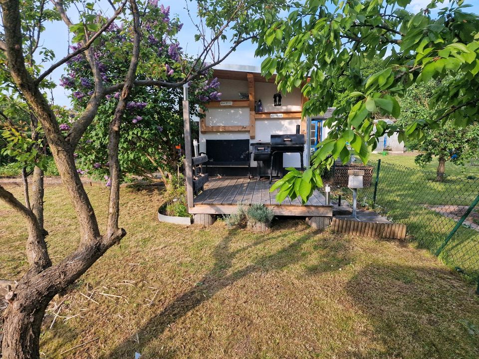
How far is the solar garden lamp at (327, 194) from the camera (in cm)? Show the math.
Edges: (327, 184), (327, 205)
True size ≈ 33.7 cm
Apparent size = 205 - 184 = 21 px
Focal length ≈ 250 px
Depth = focal length * true size / apparent size = 250 * 33.7 / 21 = 401.2 cm
